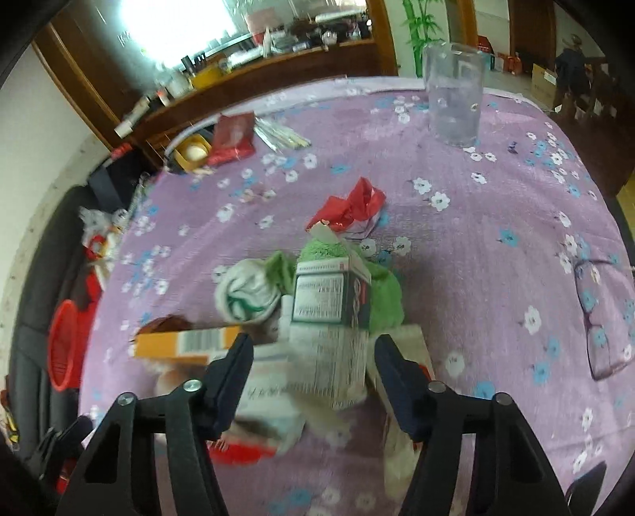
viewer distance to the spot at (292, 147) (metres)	0.352
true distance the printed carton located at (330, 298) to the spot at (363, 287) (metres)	0.023
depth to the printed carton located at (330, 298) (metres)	0.126
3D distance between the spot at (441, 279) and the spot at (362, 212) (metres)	0.097
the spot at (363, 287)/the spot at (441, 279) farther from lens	spot at (441, 279)
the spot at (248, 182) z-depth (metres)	0.338
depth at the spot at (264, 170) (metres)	0.343
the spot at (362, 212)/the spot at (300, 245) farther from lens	spot at (300, 245)
